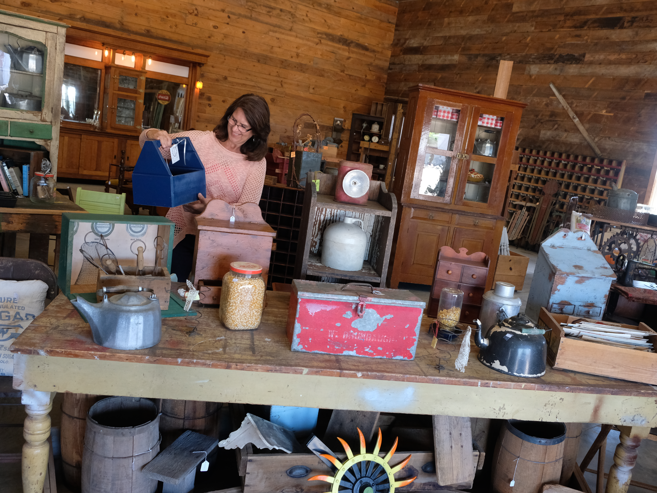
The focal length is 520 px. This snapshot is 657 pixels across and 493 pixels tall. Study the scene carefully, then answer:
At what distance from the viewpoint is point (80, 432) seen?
1960 millimetres

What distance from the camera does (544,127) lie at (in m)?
8.54

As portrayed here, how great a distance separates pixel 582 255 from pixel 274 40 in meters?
8.33

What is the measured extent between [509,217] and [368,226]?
7.84 m

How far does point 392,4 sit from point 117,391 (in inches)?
413

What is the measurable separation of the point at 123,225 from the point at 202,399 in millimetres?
734

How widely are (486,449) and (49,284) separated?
6.83 ft

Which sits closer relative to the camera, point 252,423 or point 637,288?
point 252,423

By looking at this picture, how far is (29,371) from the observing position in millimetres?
1569

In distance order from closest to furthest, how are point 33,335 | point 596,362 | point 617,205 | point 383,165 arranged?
point 33,335, point 596,362, point 617,205, point 383,165

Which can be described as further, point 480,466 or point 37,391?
point 480,466

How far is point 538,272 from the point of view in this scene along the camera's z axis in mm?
2537

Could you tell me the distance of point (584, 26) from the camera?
302 inches

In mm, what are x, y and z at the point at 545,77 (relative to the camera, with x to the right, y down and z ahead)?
(3415, -2650, 8193)

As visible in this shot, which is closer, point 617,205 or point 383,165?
point 617,205

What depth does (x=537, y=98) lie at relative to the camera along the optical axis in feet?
27.5

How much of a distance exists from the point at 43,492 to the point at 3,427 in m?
0.86

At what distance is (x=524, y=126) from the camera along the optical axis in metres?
8.86

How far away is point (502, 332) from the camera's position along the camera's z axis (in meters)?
1.87

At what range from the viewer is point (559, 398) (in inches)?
72.5

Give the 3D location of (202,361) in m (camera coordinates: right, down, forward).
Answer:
(-0.39, 0.36, 1.62)

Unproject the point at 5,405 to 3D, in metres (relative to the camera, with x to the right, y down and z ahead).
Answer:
(-1.37, 0.67, 2.23)

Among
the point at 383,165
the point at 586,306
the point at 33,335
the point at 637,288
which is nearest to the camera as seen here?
the point at 33,335
